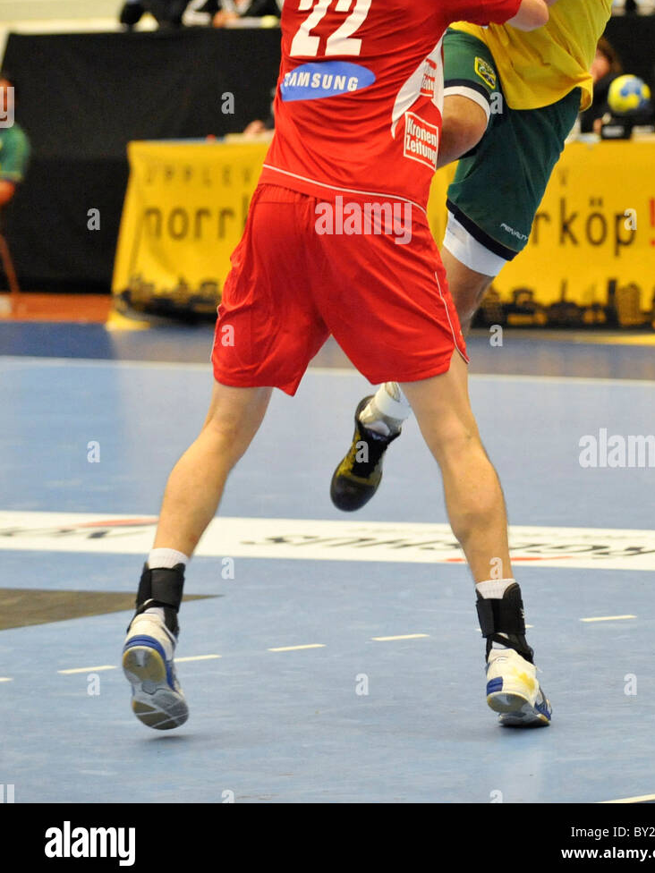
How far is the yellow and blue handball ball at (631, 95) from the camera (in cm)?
1258.6
